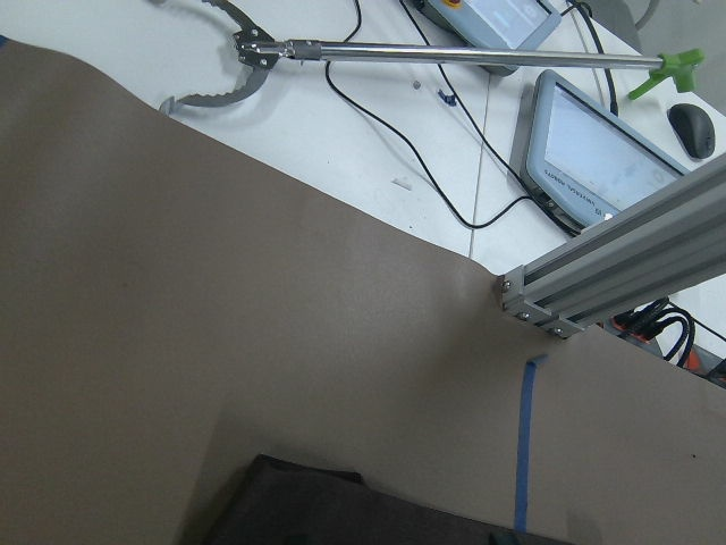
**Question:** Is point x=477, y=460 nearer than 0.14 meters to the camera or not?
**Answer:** No

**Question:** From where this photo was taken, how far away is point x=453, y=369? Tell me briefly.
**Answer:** Somewhere near 0.365 meters.

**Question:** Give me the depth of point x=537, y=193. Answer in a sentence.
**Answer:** The camera is 0.647 meters from point x=537, y=193.

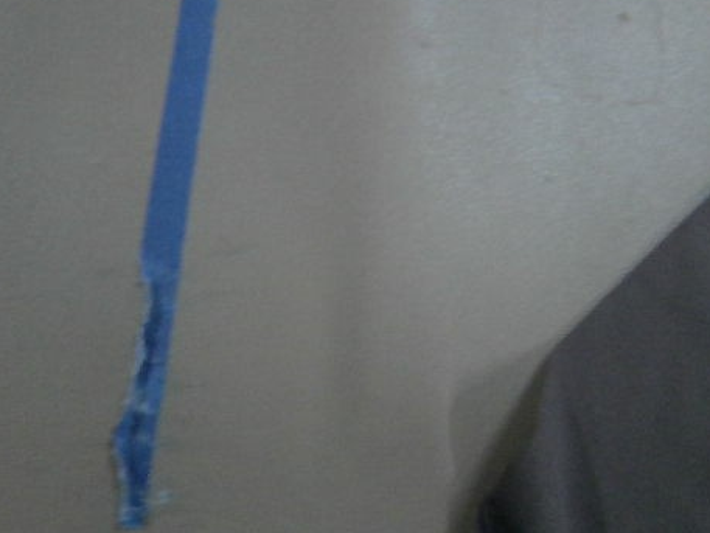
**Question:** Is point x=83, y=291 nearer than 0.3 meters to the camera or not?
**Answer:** Yes

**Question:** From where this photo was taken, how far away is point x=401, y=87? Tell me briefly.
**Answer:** Somewhere near 0.198 meters.

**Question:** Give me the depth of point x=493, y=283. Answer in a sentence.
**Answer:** The camera is 0.184 meters from point x=493, y=283.

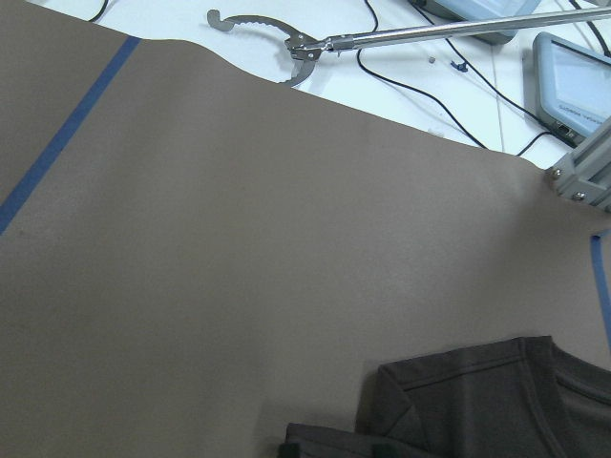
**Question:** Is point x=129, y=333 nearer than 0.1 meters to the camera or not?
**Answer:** No

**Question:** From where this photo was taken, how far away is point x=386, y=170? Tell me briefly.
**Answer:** Somewhere near 0.346 meters.

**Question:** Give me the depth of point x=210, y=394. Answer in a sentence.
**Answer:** The camera is 0.227 meters from point x=210, y=394.

